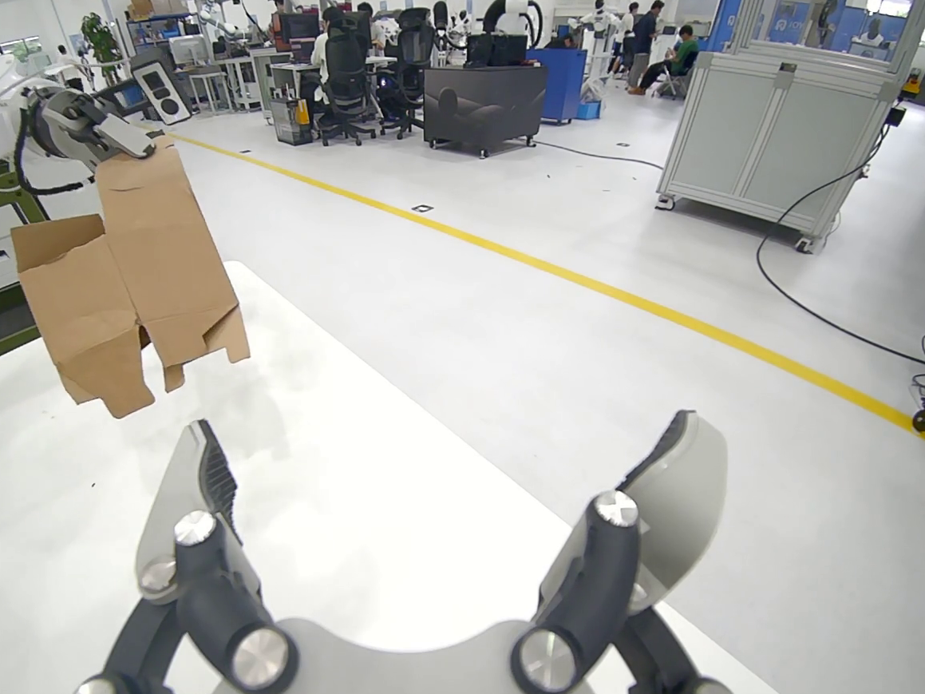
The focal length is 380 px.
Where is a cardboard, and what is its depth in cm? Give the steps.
Pixel: (142, 275)
Endpoints: (35, 321), (215, 247)
Span in pixels = sqrt((215 - 35)**2 + (321 - 247)**2) = 195 px
Physical span ~ 15.7 cm
Depth = focal length * physical span / span in pixels = 380 * 15.7 / 195 = 30.6 cm
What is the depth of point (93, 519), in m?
0.345
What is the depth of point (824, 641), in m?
0.735
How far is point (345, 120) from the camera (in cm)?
240.4
